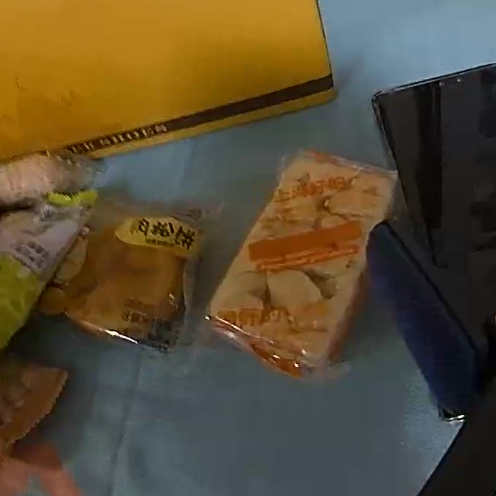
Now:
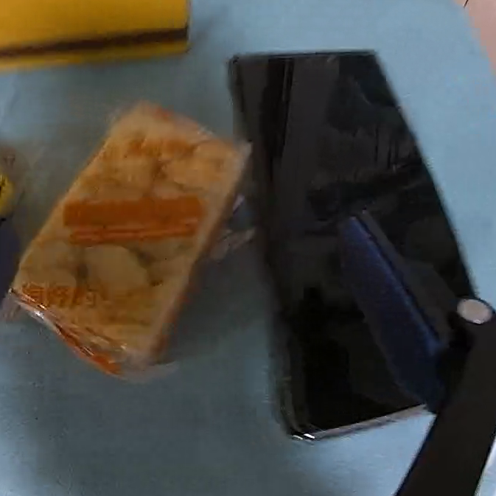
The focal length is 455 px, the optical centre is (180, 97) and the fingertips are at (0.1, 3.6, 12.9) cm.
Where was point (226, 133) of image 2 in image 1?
[376, 163]
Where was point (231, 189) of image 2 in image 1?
[385, 212]
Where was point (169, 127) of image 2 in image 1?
[328, 167]
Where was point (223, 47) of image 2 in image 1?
[365, 87]
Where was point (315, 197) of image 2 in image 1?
[479, 209]
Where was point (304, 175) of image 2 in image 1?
[466, 189]
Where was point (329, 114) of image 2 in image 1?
[482, 125]
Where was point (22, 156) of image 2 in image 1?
[206, 209]
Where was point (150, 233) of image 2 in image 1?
[320, 256]
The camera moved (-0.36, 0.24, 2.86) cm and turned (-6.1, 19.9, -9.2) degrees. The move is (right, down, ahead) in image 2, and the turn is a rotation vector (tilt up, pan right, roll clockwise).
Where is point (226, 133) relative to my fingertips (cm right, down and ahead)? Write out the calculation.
Same point in image 1: (376, 163)
Lens distortion: too large to triangulate
Depth ≈ 18.4 cm
Right of the camera = (x − centre x) × depth ÷ focal length = (226 − 180) × 18.4 ÷ 455 = 1.9 cm
Down from the camera = (y − centre y) × depth ÷ focal length = (133 − 97) × 18.4 ÷ 455 = 1.5 cm
Offset = (right, down, depth) − fingertips = (1.9, 1.5, 18.4) − (0.1, 3.6, 12.9) = (1.8, -2.1, 5.5) cm
If I closed now, would that point be between the fingertips? no
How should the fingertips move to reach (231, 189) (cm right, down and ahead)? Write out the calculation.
Same point in image 1: (385, 212)
Lens distortion: too large to triangulate
Depth ≈ 13.7 cm
Right of the camera = (x − centre x) × depth ÷ focal length = (231 − 180) × 13.7 ÷ 455 = 1.5 cm
Down from the camera = (y − centre y) × depth ÷ focal length = (189 − 97) × 13.7 ÷ 455 = 2.8 cm
Offset = (right, down, depth) − fingertips = (1.5, 2.8, 13.7) − (0.1, 3.6, 12.9) = (1.4, -0.8, 0.8) cm
If I closed now, would that point be between the fingertips? maybe
